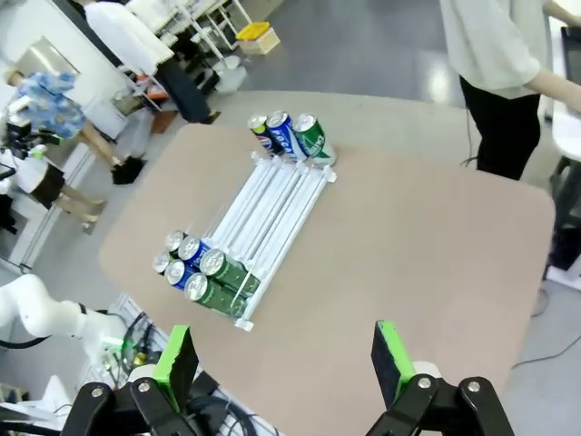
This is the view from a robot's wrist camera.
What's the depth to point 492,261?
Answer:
Roughly 49.1 centimeters from the viewpoint.
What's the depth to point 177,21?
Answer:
Roughly 261.9 centimeters from the viewpoint.
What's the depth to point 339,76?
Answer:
Roughly 233.5 centimeters from the viewpoint.
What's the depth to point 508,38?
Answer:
Roughly 45.2 centimeters from the viewpoint.
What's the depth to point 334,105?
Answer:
Roughly 218.5 centimeters from the viewpoint.
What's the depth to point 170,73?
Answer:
Roughly 229.3 centimeters from the viewpoint.
